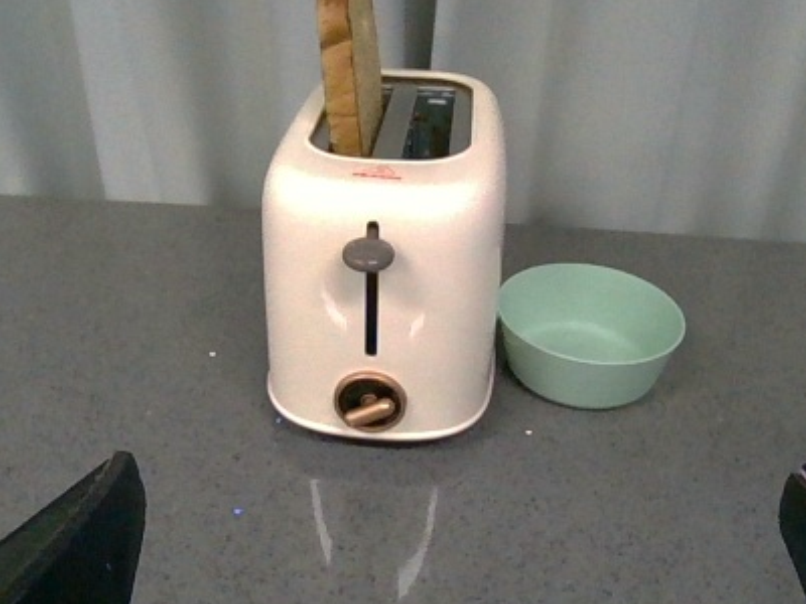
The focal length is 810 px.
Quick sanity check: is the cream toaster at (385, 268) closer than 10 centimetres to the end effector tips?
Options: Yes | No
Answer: No
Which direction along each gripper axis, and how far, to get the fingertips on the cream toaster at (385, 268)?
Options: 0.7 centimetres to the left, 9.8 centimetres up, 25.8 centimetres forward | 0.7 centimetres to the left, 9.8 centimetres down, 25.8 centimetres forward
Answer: 0.7 centimetres to the left, 9.8 centimetres down, 25.8 centimetres forward
